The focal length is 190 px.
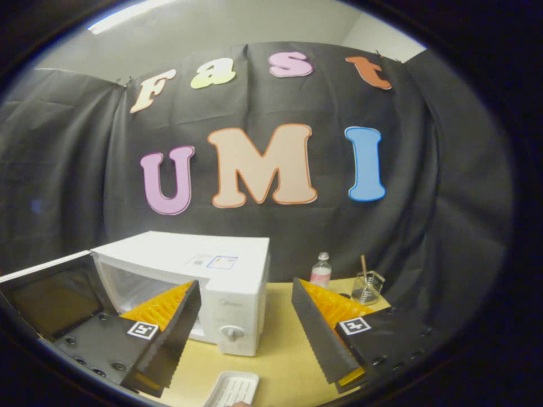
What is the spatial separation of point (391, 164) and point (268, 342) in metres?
0.731

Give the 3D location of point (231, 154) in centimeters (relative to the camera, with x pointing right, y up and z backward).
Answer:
(-13.4, 19.1, -59.0)

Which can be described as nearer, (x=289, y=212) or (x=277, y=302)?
(x=277, y=302)

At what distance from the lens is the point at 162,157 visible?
0.620 metres

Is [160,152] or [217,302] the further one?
[160,152]

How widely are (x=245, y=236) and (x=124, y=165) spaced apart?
69.8 cm

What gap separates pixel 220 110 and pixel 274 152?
0.286 metres

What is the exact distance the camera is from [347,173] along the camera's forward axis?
1.868 feet

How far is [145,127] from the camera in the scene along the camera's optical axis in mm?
622

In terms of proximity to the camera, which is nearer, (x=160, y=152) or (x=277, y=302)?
(x=277, y=302)

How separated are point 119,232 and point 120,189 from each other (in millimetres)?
249

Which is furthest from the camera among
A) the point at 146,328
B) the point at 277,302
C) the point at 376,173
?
the point at 376,173

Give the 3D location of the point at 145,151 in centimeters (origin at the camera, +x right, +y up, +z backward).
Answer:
(-54.0, 27.0, -62.5)

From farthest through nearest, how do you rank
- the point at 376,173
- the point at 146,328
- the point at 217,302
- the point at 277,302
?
the point at 376,173 → the point at 277,302 → the point at 217,302 → the point at 146,328

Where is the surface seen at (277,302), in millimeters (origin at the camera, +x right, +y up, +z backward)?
(30, -336, -476)

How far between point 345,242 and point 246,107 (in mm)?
645

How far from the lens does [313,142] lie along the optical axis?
57.1 centimetres

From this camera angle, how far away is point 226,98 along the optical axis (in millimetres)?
583

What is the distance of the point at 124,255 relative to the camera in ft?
0.892

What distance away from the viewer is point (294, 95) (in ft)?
1.858

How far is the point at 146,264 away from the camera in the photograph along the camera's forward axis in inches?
10.02

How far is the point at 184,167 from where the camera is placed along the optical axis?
0.607 meters

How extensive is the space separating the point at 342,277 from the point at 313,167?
46.3cm
